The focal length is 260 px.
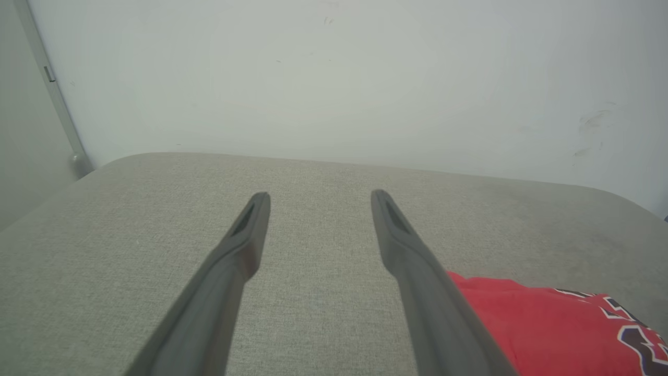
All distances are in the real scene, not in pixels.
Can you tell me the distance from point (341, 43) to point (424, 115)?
26.9 centimetres

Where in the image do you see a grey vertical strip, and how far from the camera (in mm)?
[52, 94], 609 mm

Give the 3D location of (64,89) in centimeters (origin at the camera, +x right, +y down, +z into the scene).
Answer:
(-69.2, -22.9, 62.7)

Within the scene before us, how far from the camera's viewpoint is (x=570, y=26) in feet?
1.824

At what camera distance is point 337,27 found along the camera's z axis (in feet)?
1.824

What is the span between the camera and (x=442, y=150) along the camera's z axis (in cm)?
70.1

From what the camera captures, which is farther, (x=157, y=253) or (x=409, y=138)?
(x=409, y=138)

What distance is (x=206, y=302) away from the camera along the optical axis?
2.37 inches

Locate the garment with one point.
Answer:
(548,329)

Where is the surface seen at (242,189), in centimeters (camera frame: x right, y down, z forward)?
(-13.7, 1.7, 39.2)

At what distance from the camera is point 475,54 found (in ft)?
1.916

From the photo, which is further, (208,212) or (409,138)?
(409,138)

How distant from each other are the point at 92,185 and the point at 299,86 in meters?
0.441

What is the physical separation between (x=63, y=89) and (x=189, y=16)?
41.0 centimetres

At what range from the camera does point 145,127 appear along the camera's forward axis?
675 mm

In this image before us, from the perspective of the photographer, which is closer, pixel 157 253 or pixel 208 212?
pixel 157 253

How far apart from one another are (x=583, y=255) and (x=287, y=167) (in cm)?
46.2

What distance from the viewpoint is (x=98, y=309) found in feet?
0.707

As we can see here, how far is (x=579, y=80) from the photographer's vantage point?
0.614 meters
